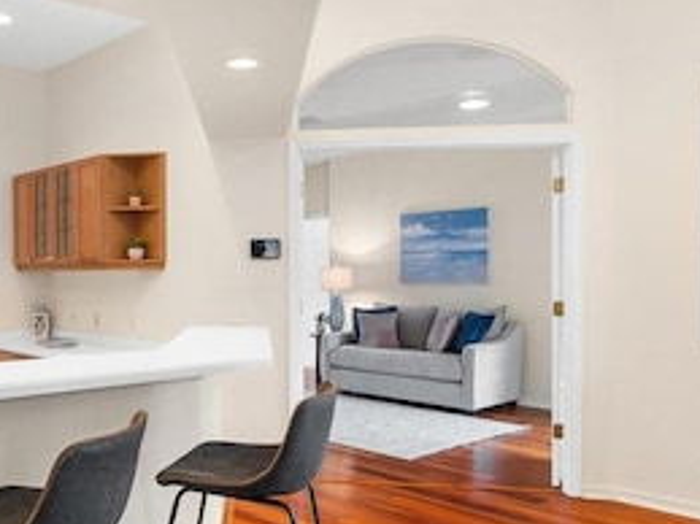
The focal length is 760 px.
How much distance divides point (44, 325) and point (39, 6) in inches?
88.1

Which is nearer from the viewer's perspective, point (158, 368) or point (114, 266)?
point (158, 368)

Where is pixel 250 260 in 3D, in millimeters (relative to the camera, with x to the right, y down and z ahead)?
(-585, -9, 4264)

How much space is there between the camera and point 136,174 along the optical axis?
15.6 feet

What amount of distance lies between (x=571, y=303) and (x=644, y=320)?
1.12 ft

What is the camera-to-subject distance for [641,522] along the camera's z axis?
423 centimetres

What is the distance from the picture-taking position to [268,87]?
3152 millimetres

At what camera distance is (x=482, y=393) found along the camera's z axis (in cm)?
689

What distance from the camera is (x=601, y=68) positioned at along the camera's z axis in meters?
4.56

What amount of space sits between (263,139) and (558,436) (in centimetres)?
237

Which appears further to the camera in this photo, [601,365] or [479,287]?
[479,287]

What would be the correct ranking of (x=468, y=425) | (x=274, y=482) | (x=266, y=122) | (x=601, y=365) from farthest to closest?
(x=468, y=425), (x=601, y=365), (x=266, y=122), (x=274, y=482)

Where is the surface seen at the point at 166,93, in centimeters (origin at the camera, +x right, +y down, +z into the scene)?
(-115, -105, 458)

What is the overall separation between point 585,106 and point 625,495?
2.08 m

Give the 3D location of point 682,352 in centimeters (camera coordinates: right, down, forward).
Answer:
(158, 46, 440)

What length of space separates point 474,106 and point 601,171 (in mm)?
2180

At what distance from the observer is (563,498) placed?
4552mm

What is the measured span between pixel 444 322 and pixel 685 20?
136 inches

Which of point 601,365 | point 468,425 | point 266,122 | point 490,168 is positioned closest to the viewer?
point 266,122

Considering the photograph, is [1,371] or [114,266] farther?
[114,266]

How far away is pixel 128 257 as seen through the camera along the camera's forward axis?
4.64 metres

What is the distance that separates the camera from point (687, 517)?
435 centimetres

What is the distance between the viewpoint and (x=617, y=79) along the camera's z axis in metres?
4.55
